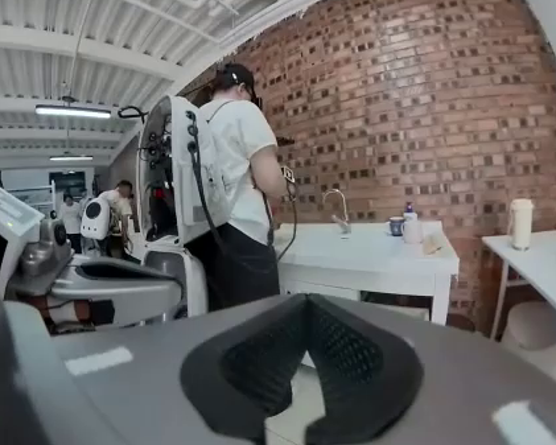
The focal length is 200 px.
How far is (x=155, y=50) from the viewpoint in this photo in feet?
5.83

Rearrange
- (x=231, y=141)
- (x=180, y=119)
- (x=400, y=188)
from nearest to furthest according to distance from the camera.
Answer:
(x=180, y=119), (x=231, y=141), (x=400, y=188)

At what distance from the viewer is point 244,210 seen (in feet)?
2.13

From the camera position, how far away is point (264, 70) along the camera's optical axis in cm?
133.4

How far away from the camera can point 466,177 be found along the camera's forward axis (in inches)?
28.50

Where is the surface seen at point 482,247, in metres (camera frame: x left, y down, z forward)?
(-1.052, 0.175, 0.729)

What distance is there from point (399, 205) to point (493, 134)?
0.65 meters

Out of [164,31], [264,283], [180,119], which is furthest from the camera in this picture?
[164,31]

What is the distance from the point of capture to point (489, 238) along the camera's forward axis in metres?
0.64

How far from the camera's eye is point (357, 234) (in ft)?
3.40

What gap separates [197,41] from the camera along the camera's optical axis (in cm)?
174.1

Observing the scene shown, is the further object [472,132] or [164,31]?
[164,31]

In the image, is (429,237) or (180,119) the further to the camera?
(429,237)

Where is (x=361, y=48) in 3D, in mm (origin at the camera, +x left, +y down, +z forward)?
(-486, -1077, 884)

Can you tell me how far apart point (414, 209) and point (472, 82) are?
2.573 ft

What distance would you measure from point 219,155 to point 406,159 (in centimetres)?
92.7

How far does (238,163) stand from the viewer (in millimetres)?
627

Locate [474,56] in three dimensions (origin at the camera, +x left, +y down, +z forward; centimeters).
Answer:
(-102.9, -86.8, 52.0)

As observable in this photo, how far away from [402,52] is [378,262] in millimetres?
1178

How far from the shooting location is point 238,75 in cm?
71.6

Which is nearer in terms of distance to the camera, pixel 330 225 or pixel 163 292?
pixel 163 292

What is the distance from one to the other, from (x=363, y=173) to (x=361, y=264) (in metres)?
0.63

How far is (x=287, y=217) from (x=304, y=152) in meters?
0.47
